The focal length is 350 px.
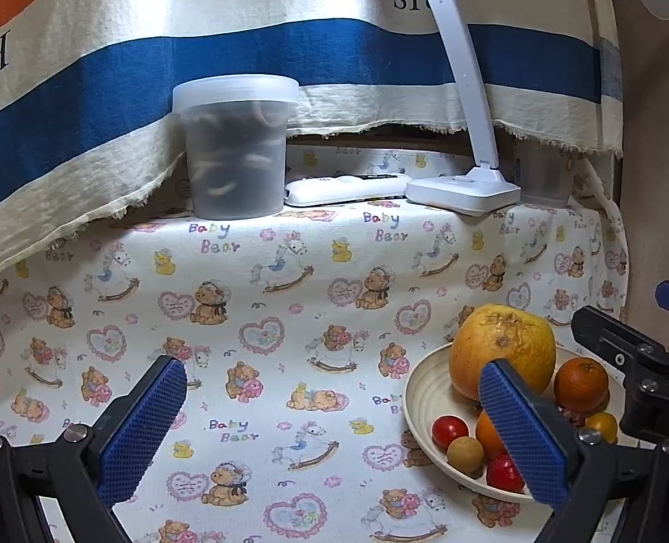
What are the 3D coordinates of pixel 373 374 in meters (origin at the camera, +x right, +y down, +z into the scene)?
(0.035, 0.091, 0.297)

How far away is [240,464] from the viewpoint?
0.202m

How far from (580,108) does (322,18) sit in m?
0.267

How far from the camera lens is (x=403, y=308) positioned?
29.9 centimetres

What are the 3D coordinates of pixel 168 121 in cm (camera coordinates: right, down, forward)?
(-12.9, -11.6, 23.0)

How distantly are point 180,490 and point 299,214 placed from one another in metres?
0.219

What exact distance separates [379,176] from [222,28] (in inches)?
8.57

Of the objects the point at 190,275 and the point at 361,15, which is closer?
the point at 190,275

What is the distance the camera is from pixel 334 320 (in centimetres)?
28.4

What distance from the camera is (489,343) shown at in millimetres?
222

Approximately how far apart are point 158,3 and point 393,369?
361mm

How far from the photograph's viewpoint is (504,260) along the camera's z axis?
12.55 inches

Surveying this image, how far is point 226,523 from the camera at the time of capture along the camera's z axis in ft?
0.508

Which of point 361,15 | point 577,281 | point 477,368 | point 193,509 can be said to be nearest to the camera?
point 193,509

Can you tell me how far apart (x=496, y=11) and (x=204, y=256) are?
34.8cm

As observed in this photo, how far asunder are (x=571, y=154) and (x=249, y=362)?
1.326 feet

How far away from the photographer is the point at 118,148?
0.609 ft

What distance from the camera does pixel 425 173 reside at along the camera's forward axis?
0.393 metres

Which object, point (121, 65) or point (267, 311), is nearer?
point (121, 65)

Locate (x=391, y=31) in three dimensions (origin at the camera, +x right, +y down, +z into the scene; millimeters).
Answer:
(64, -266, 316)

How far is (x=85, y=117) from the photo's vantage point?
0.528 ft

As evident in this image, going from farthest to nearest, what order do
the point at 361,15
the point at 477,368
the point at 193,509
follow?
the point at 361,15
the point at 477,368
the point at 193,509

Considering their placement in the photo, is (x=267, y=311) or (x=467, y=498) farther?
(x=267, y=311)
